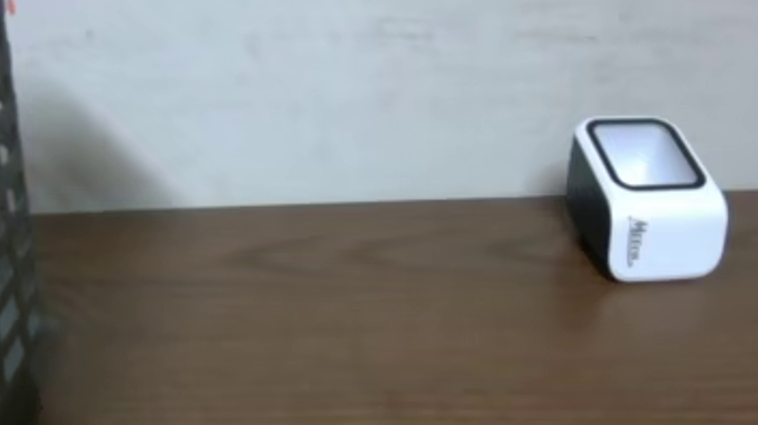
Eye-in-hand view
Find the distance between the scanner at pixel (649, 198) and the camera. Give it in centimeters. 46
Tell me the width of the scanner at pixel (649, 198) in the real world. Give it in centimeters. 12
